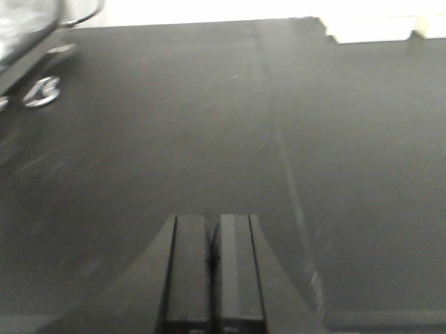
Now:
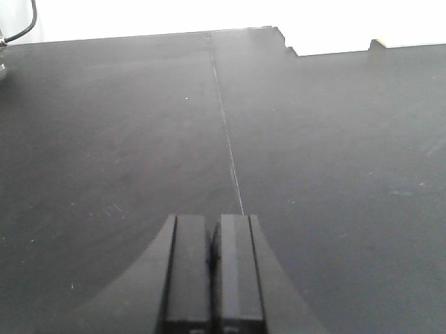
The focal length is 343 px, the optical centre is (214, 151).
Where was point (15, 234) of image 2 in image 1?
[101, 171]
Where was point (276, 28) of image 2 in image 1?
[317, 18]
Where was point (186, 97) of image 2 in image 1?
[234, 76]
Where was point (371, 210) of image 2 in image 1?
[402, 169]
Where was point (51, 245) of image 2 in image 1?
[131, 180]
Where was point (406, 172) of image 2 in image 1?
[436, 142]
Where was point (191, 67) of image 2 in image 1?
[238, 50]
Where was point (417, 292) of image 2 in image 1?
[437, 230]
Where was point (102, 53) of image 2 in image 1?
[156, 37]
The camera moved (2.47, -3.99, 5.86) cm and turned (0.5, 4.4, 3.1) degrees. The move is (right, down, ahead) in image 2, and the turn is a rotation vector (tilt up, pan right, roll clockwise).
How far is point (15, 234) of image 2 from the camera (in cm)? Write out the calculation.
In image 1: (101, 171)
Lens distortion: small
With the camera's turn undone = (101, 171) rotated by (-0.5, -4.4, -3.1) degrees = (72, 182)
Disparity in x = 72 - 15 = 57 px
Pixels from centre = 72 - 214 = -142 px
Depth = (focal length * move right - pixels from centre * move ahead) / disparity = (343 * 2.47 - (-142) * 5.86) / 57 = (847.21 - (-832.12)) / 57 = 1679.33 / 57 = 29.5 cm
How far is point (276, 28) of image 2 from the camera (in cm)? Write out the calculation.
In image 1: (317, 18)
Lens distortion: small
With the camera's turn undone = (317, 18) rotated by (-0.5, -4.4, -3.1) degrees = (282, 19)
Disparity in y = 19 - 28 = -9 px, too small to triangulate
Estimated depth ~ 78.3 cm
